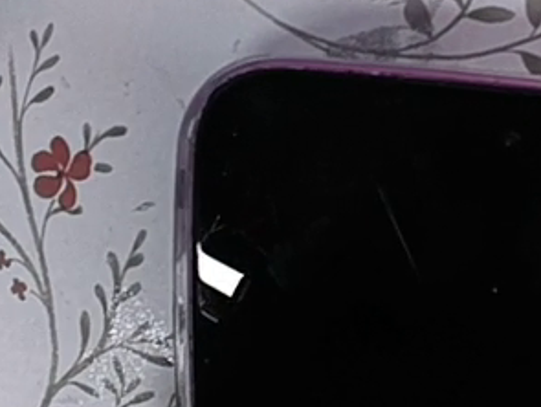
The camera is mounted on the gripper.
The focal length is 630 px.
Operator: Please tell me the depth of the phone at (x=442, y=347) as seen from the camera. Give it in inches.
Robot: Its depth is about 3.1 inches.
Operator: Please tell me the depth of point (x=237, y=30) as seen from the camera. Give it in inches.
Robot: Its depth is about 3.9 inches.
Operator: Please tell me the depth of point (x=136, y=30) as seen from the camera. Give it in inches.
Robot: Its depth is about 4.1 inches.
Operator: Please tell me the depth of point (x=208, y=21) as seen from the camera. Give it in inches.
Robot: Its depth is about 3.9 inches.
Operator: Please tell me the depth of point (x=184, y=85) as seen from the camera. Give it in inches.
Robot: Its depth is about 4.0 inches.
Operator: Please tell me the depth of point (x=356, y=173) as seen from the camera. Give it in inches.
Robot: Its depth is about 3.1 inches.
